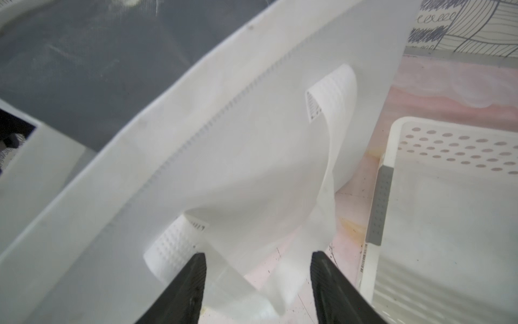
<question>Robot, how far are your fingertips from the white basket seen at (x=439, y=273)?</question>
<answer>26.8 centimetres.</answer>
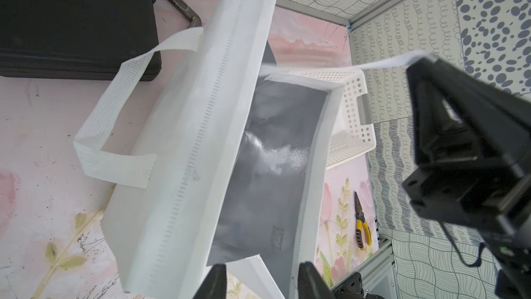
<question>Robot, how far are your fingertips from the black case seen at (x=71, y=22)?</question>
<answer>35.3 centimetres.</answer>
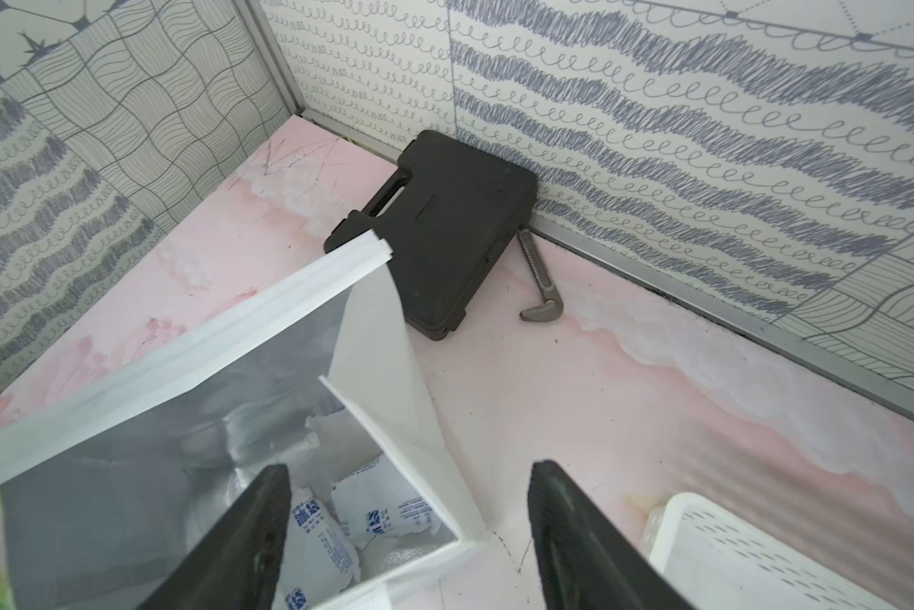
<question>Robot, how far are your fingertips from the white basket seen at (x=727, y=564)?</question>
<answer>39.1 centimetres.</answer>
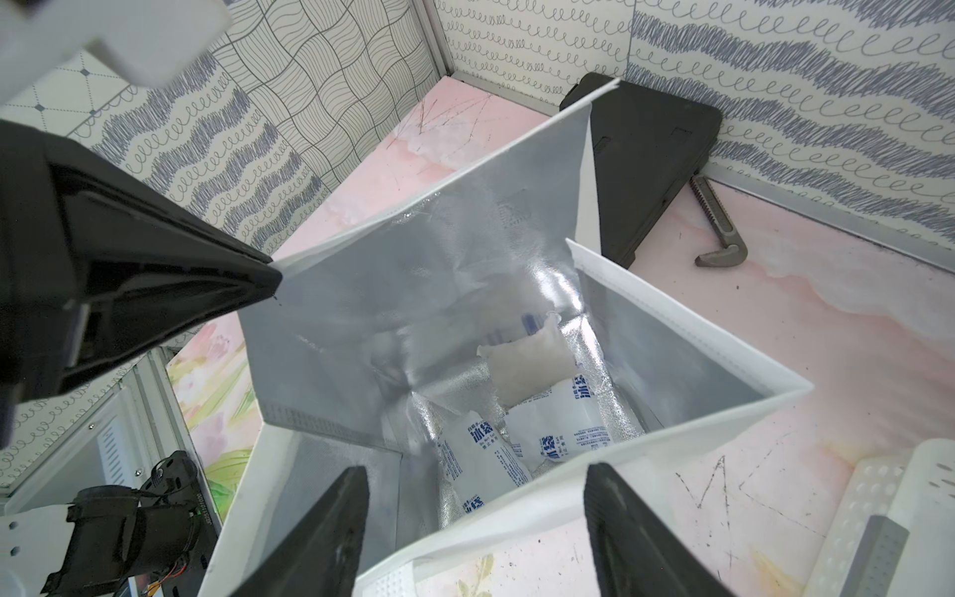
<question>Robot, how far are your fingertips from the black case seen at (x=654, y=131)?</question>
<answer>43.3 centimetres.</answer>
